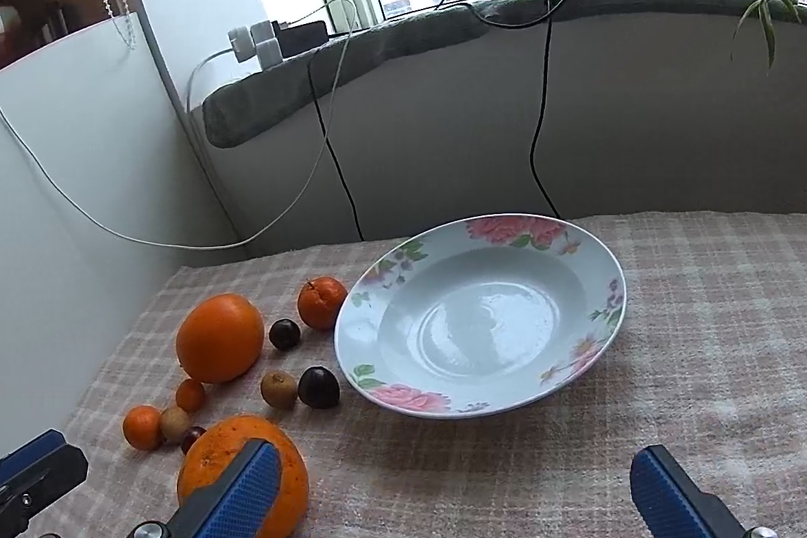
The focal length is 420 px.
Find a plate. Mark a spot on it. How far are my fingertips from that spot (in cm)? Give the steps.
Where the fingertips would meet: at (455, 442), depth ≈ 12.9 cm
Plate: at (606, 283), depth ≈ 23.9 cm
Forward = object depth - fingertip depth = 23.9 - 12.9 = 11.0 cm
Right of the fingertips ≈ 9.1 cm
Down from the fingertips ≈ -6.2 cm
Straight-line distance = √(forward² + right² + down²) = √(11.0² + 9.1² + (-6.2)²) = 15.6 cm
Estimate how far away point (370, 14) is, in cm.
95.7
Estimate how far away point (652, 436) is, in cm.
19.2
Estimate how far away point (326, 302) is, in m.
0.30
